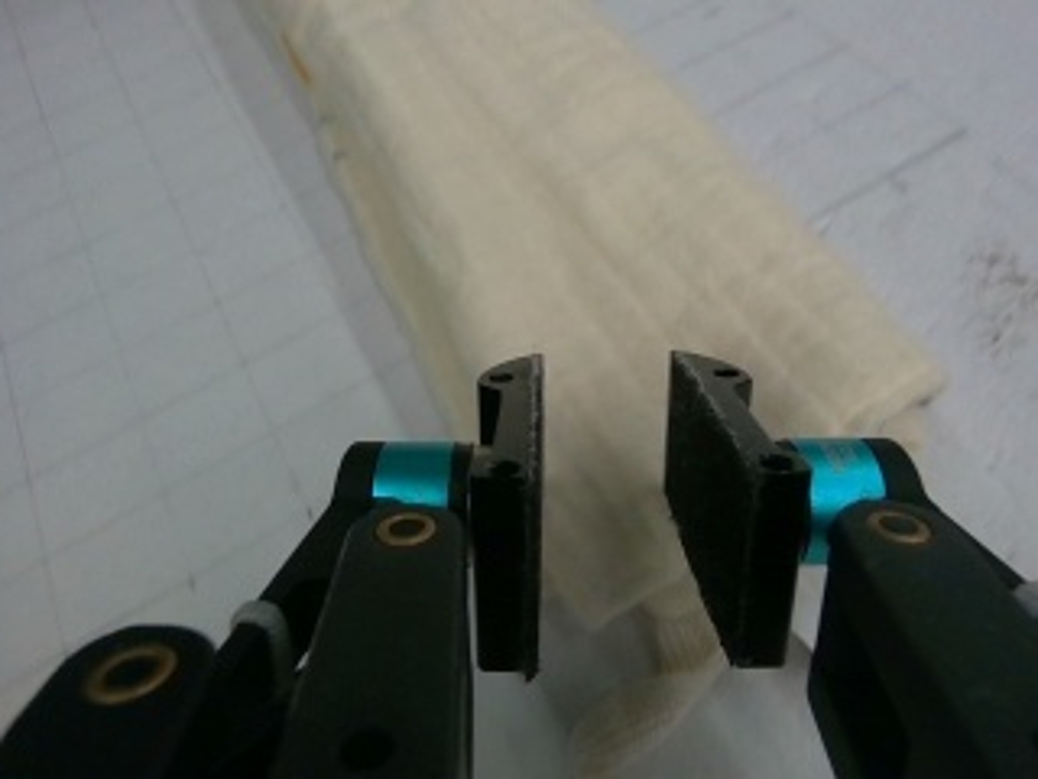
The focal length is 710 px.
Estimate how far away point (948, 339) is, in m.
0.13
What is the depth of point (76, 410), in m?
0.15
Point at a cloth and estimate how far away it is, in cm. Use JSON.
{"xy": [575, 235], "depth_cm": 15.7}
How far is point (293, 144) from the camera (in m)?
0.18
